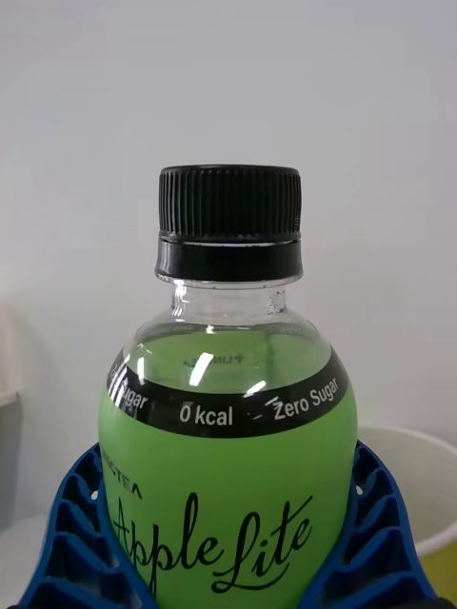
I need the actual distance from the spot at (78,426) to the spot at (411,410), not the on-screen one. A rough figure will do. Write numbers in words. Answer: fifty-seven centimetres
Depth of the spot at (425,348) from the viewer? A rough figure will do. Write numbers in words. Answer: thirty-four centimetres
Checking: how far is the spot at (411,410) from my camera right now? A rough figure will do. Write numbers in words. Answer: thirty-six centimetres
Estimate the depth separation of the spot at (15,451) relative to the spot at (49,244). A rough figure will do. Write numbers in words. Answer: nineteen centimetres
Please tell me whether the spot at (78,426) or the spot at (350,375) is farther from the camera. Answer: the spot at (78,426)
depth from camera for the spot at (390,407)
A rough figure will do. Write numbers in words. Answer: thirty-seven centimetres
